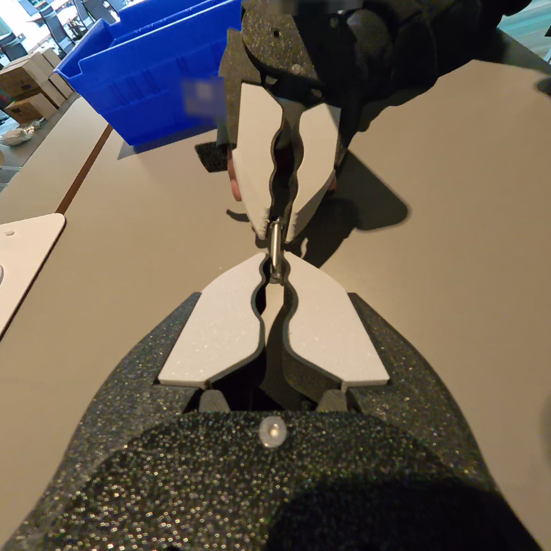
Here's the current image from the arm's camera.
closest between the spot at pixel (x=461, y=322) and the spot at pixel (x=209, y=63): spot at pixel (x=461, y=322)
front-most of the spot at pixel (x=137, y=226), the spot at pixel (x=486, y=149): spot at pixel (x=486, y=149)
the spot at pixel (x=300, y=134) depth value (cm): 14.7
